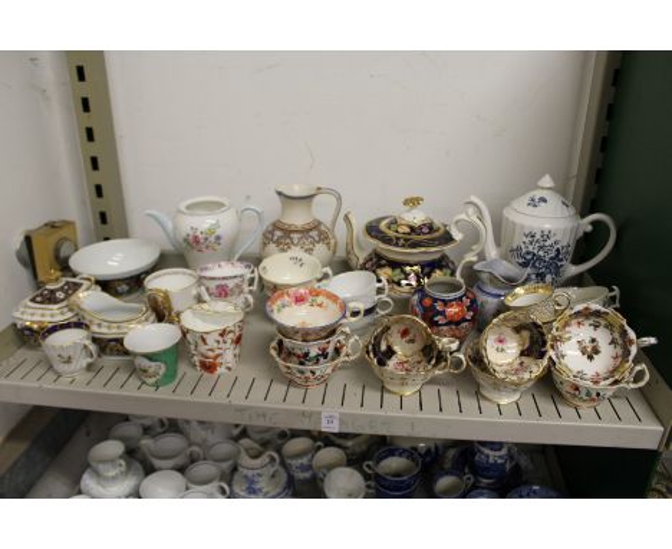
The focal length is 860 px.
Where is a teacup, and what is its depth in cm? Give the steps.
Pixel: (310, 312)
Edge pixels: (266, 311), (362, 314)
Apparent span = √((362 − 266)² + (314 − 311)²) = 96 px
Actual span ≈ 11.3 cm
Distance from the camera = focal length × actual span ÷ apparent span = 860 × 11.3 ÷ 96 = 101.2 cm
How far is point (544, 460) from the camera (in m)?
1.276
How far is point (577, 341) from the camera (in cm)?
98.3
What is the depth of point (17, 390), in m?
0.971
